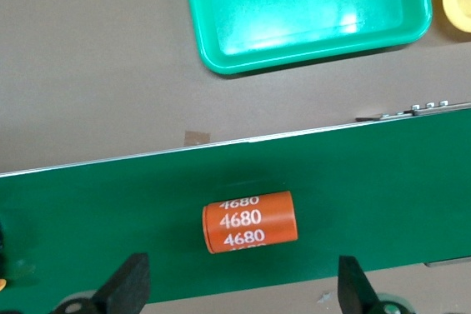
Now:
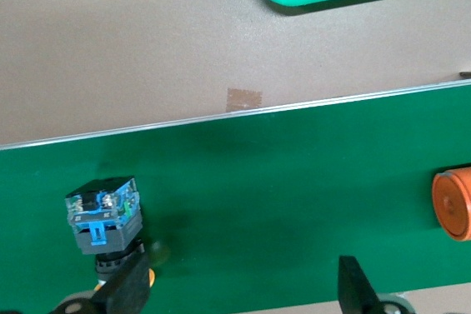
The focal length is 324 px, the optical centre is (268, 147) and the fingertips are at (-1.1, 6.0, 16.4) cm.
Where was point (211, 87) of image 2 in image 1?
[172, 129]
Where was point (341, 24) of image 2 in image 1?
[266, 85]
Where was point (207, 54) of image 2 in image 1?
[169, 106]
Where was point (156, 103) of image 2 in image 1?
[131, 141]
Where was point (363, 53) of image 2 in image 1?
[284, 105]
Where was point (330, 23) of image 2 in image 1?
[258, 84]
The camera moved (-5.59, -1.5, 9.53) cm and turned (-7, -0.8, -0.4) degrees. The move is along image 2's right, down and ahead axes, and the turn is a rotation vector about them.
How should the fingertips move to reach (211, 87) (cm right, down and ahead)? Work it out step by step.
Same point in image 1: (172, 129)
Lens distortion: small
With the camera's turn undone = (172, 129) rotated by (7, 0.8, 0.4) degrees = (176, 88)
Shift in x = 176 - 211 = -35 px
Pixels from centre = 176 - 268 = -92 px
Depth = (focal length * move right - pixels from centre * move ahead) / shift = (324 * (-5.59) - (-92) * 9.53) / (-35) = (-1811.16 - (-876.76)) / (-35) = -934.4 / (-35) = 26.7 cm
Right of the camera = (x - centre x) * depth / focal length = (211 - 268) * 26.7 / 324 = -4.7 cm
Down from the camera = (y - centre y) * depth / focal length = (87 - 147) * 26.7 / 324 = -4.9 cm
From the fingertips = (right, down, depth) - fingertips = (-4.7, -4.9, 26.7) - (-1.1, 6.0, 16.4) = (-3.6, -10.9, 10.3) cm
Would the fingertips close on that exact spot? no
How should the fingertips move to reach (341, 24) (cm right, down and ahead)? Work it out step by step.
Same point in image 1: (266, 85)
Lens distortion: small
With the camera's turn undone = (266, 85) rotated by (7, 0.8, 0.4) degrees = (271, 43)
Shift in x = 271 - 341 = -70 px
Pixels from centre = 271 - 268 = 3 px
Depth = (focal length * move right - pixels from centre * move ahead) / shift = (324 * (-5.59) - 3 * 9.53) / (-70) = (-1811.16 - 28.59) / (-70) = -1839.75 / (-70) = 26.3 cm
Right of the camera = (x - centre x) * depth / focal length = (341 - 268) * 26.3 / 324 = 5.9 cm
Down from the camera = (y - centre y) * depth / focal length = (24 - 147) * 26.3 / 324 = -10.0 cm
From the fingertips = (right, down, depth) - fingertips = (5.9, -10.0, 26.3) - (-1.1, 6.0, 16.4) = (7.0, -16.0, 9.9) cm
Would the fingertips close on that exact spot? no
